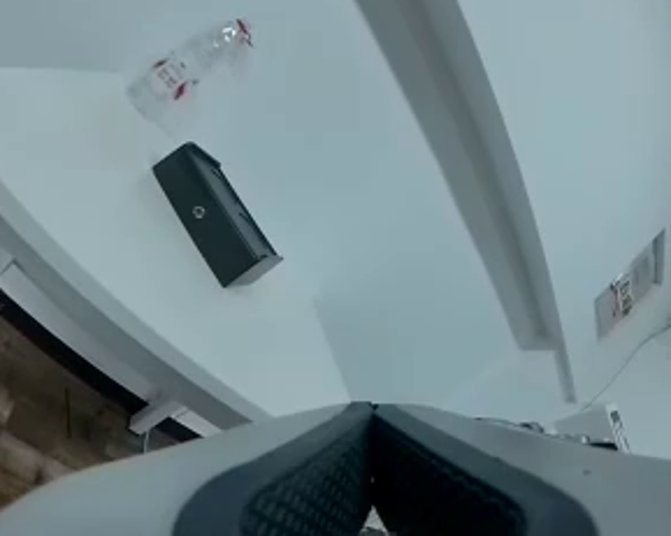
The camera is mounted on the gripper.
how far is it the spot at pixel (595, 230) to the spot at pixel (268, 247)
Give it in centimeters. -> 122.2 centimeters
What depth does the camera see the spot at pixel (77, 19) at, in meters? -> 0.571 meters
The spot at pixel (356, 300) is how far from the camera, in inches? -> 43.7 inches
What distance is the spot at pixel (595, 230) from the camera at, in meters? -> 1.130 meters
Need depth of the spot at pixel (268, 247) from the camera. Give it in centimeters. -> 62.8 centimeters
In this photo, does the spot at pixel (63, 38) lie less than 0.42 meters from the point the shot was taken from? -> No
